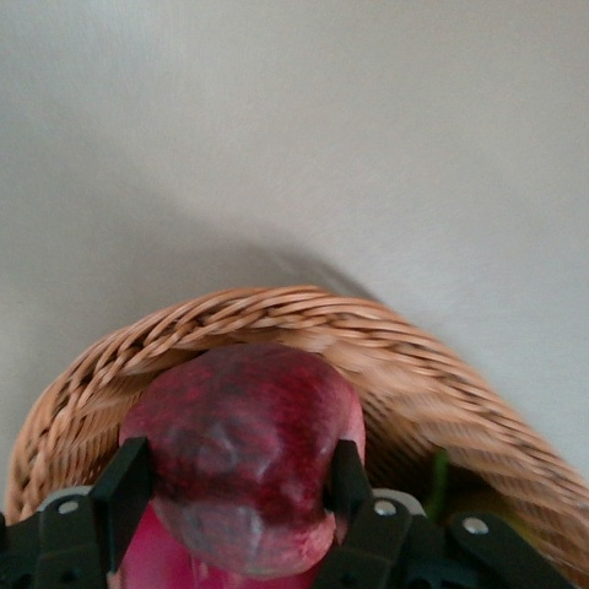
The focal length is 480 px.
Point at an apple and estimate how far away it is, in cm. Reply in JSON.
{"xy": [242, 471], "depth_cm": 12.5}
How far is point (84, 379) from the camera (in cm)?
19.8
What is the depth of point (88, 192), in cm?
24.3
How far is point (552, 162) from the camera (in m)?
0.244
